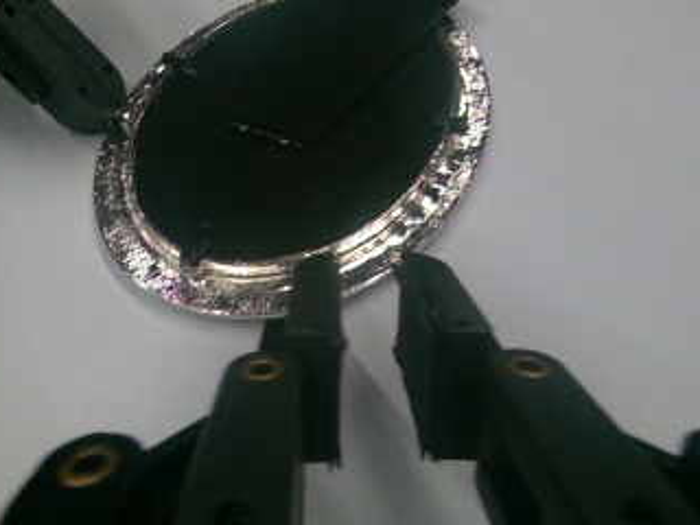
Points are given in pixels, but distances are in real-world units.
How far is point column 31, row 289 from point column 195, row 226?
Around 0.049 m.

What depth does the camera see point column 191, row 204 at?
Roughly 0.145 m from the viewpoint.

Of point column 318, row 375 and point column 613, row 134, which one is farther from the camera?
It's point column 613, row 134.

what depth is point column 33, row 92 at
0.148 m from the camera.

